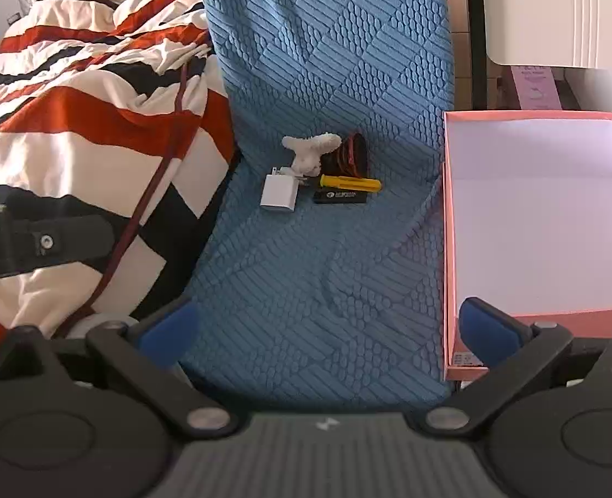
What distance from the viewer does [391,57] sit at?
504 millimetres

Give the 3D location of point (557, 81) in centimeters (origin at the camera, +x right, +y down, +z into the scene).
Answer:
(98.9, -63.4, 126.8)

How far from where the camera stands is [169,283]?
1.784ft

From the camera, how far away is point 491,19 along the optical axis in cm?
42.8

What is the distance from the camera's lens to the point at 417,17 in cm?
45.0

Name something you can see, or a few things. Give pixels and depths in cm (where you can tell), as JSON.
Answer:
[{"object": "white charger", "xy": [280, 191], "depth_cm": 61.9}, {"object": "pink box", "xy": [448, 249]}]

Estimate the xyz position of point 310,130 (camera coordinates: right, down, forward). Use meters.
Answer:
(0.007, -0.189, 0.631)

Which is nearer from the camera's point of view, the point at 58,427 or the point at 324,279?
the point at 58,427

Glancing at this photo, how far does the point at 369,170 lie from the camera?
63.0 centimetres

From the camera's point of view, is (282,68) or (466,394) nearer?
(466,394)

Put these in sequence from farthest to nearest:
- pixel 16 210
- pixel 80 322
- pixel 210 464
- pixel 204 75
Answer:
1. pixel 204 75
2. pixel 16 210
3. pixel 80 322
4. pixel 210 464

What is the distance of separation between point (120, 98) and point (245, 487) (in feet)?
2.121

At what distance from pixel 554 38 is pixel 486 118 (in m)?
0.154

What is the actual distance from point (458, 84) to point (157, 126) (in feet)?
1.462

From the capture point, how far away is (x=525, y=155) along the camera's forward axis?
52.9 centimetres

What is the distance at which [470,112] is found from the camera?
50.8 centimetres

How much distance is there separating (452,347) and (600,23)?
0.465 metres

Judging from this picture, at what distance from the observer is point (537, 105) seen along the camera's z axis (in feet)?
3.663
